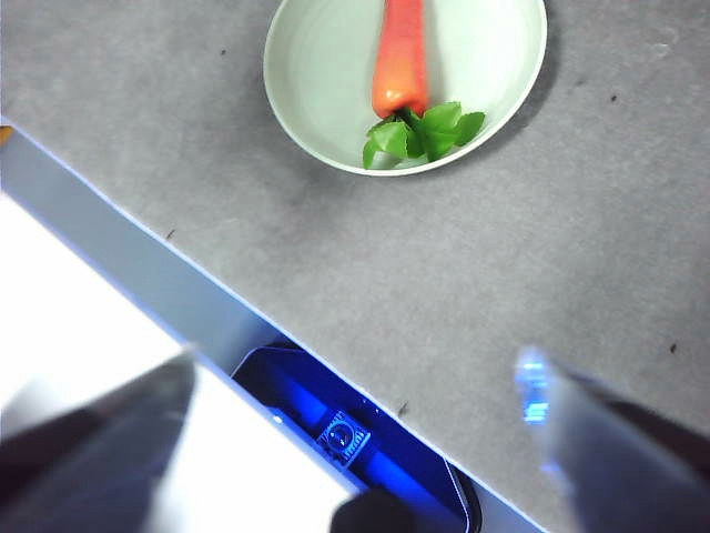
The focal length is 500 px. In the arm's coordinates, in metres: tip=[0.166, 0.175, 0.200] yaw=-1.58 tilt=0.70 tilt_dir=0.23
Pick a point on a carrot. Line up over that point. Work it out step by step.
Carrot: at (401, 88)
Spot straight below the gripper: (420, 398)
Error right in the picture ~ -0.005 m
Error up in the picture ~ 0.196 m
Picture right, in the arm's axes = (cos(yaw), sin(yaw)) = (cos(-1.58), sin(-1.58)) = (-0.009, -1.000)
Picture up, in the arm's axes = (-sin(yaw), cos(yaw)) = (1.000, -0.009)
Move = error right * picture right + error up * picture up = -0.005 * (-0.009, -1.000) + 0.196 * (1.000, -0.009) = (0.196, 0.003) m
New position = tip + move = (0.166, 0.175) + (0.196, 0.003) = (0.362, 0.178) m
Length of the move = sqrt(0.196**2 + 0.003**2) = 0.196 m
Lined up to begin with (within 0.02 m)? 0.196 >= 0.02, so no
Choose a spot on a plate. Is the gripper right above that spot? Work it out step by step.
Plate: at (484, 43)
Spot straight below the gripper: (420, 398)
Error right in the picture ~ 0.053 m
Error up in the picture ~ 0.249 m
Picture right, in the arm's axes = (cos(yaw), sin(yaw)) = (cos(-1.58), sin(-1.58)) = (-0.009, -1.000)
Picture up, in the arm's axes = (-sin(yaw), cos(yaw)) = (1.000, -0.009)
Move = error right * picture right + error up * picture up = 0.053 * (-0.009, -1.000) + 0.249 * (1.000, -0.009) = (0.249, -0.055) m
New position = tip + move = (0.166, 0.175) + (0.249, -0.055) = (0.415, 0.120) m
Length of the move = sqrt(0.249**2 + (-0.055)**2) = 0.255 m
Lined up (within 0.02 m)? 0.255 >= 0.02, so no
